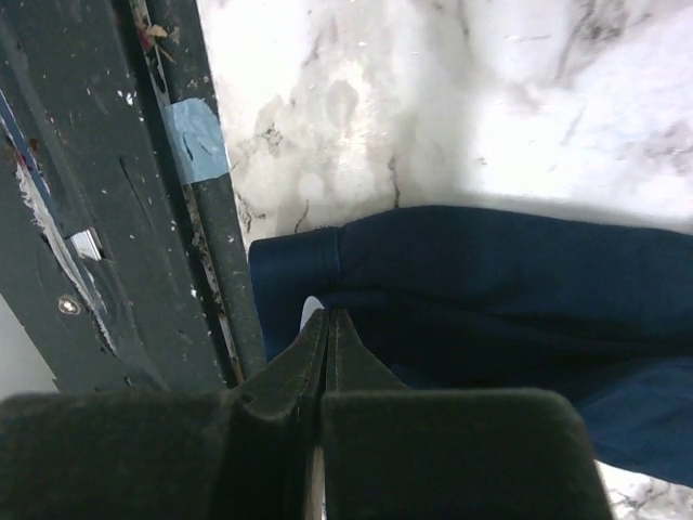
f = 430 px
<question>checking depth order, pixel (244, 80) or pixel (364, 311) nearer the camera?</question>
<answer>pixel (244, 80)</answer>
<question>Order pixel (186, 269) and pixel (36, 299) by distance to the camera: which is closest?</question>
<answer>pixel (186, 269)</answer>
<question>So how far is pixel (364, 311) from pixel (590, 311) (cm)?</question>
<answer>7.9 cm</answer>
<question>Tell me how far into the scene pixel (590, 311) sits, measured from the camera. Measure in cm.</question>
<answer>14.4 cm</answer>
